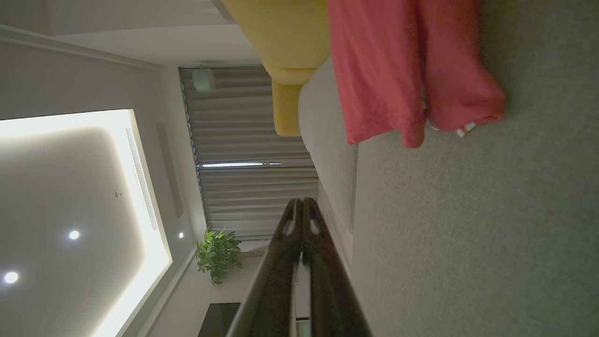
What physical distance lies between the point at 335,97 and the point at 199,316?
3.129 m

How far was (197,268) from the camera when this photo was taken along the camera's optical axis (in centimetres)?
364.6

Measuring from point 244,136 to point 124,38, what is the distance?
6.633 ft

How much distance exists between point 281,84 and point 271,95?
0.946 meters

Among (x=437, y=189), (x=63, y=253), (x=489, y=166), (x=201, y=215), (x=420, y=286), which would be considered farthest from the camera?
(x=201, y=215)

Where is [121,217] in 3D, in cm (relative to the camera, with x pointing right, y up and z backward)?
(-213.5, -36.5, -270.8)

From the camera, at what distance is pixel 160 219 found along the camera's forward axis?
3217mm

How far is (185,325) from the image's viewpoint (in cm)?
267.9

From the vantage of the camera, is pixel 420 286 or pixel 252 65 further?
pixel 252 65

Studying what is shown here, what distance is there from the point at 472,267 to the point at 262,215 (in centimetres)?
410.4

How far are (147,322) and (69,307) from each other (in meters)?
0.932

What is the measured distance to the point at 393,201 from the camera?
242 millimetres

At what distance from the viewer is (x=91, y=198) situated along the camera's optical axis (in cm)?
229.0

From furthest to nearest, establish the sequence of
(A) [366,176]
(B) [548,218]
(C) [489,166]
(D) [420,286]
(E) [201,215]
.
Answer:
(E) [201,215] → (A) [366,176] → (D) [420,286] → (C) [489,166] → (B) [548,218]

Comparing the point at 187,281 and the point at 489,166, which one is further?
the point at 187,281

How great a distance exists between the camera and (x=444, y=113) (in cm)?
13.8

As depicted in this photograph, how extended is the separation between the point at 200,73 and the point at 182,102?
77.6cm

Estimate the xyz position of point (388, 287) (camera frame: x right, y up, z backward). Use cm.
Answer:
(10.0, -11.4, -26.0)

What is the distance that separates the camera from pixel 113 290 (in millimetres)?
2492

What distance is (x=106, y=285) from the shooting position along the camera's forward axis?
2.411 meters

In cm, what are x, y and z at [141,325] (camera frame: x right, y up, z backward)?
(-186.5, -162.6, -261.9)

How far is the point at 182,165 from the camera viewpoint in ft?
12.235

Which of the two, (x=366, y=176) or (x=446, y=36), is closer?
(x=446, y=36)
